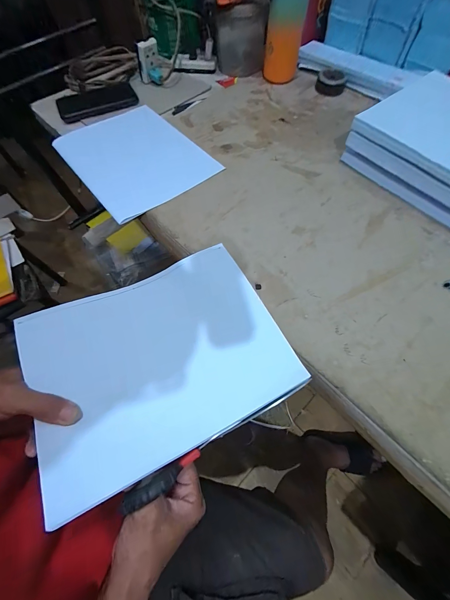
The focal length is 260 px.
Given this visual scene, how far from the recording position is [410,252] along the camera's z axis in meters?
0.38

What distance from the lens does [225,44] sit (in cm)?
56.9

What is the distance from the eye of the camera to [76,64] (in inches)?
23.71

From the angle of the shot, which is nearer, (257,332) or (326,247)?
(257,332)

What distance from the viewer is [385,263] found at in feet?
1.22

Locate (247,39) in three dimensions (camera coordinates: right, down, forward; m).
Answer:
(0.046, -0.546, 0.545)

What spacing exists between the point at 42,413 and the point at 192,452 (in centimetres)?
15.6

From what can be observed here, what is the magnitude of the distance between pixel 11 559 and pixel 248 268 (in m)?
0.38

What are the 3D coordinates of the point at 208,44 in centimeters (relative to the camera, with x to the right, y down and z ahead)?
(-3.4, -54.5, 55.4)

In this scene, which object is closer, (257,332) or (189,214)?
(257,332)

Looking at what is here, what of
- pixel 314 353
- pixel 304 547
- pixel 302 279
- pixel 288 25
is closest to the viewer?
pixel 314 353

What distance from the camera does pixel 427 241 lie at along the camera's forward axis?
1.266ft

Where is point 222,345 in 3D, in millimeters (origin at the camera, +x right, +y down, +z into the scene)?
(-3, 57, 322)

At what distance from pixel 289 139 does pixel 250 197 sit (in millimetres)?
178

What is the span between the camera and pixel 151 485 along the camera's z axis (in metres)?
0.25

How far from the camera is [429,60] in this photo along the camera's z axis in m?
0.51

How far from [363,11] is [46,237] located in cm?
140.0

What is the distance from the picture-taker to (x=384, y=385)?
299mm

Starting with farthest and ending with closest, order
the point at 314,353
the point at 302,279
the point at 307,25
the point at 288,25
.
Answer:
the point at 307,25
the point at 288,25
the point at 302,279
the point at 314,353

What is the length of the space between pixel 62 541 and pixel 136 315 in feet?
0.78

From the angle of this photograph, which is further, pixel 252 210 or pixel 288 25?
pixel 288 25

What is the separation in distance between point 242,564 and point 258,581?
0.03 m

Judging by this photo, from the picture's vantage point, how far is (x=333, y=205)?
422mm
